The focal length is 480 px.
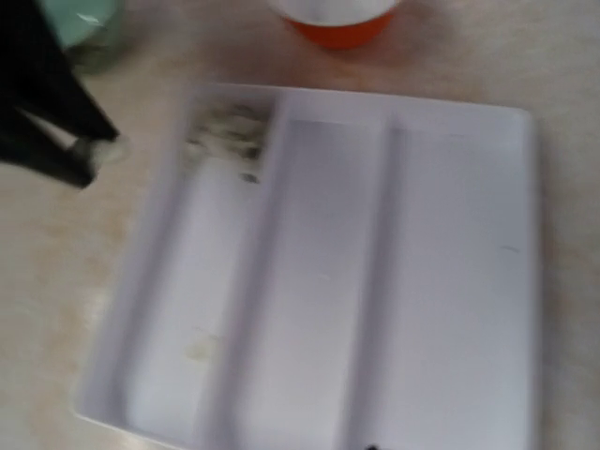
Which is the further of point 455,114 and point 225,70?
point 225,70

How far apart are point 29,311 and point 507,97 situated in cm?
42.8

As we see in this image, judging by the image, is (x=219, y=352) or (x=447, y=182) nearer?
(x=219, y=352)

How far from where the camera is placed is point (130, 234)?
1.210ft

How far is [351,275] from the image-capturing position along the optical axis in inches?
12.61

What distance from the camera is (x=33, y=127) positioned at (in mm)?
172

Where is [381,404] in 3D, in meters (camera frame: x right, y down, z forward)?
(0.052, 0.109, 0.279)

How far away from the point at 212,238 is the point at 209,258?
1.6 centimetres

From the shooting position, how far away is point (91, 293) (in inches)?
13.86

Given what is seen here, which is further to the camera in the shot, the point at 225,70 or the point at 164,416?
the point at 225,70

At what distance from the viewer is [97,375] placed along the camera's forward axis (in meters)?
0.314

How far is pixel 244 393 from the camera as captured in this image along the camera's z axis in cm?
29.6

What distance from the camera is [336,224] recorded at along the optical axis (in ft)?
1.114

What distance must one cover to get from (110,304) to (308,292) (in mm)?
135

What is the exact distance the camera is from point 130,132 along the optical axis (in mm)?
419

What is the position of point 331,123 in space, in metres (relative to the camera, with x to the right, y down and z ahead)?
(0.029, -0.082, 0.381)

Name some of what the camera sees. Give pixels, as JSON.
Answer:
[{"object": "orange cup", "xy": [337, 19]}]

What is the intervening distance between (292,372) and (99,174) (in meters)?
0.244
